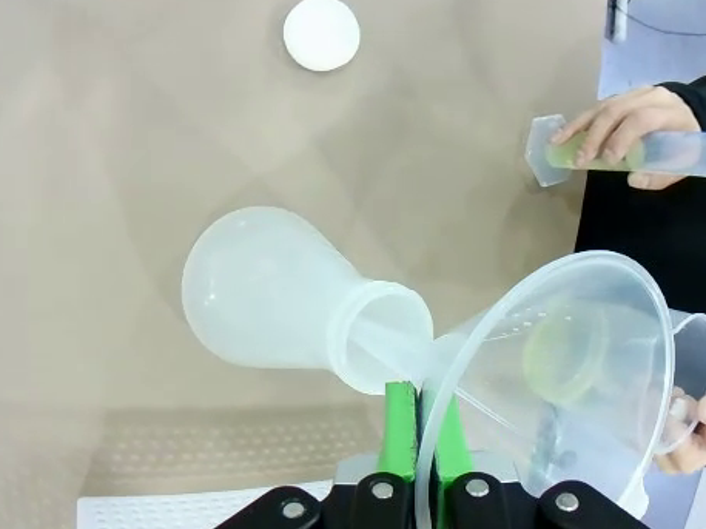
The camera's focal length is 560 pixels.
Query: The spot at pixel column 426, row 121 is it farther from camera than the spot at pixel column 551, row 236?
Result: no
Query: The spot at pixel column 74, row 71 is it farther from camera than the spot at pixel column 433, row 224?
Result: no
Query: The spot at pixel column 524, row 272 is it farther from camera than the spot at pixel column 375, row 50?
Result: yes
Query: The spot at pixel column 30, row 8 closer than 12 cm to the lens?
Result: no
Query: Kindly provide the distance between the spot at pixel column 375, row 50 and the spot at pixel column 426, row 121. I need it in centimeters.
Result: 6.9 cm
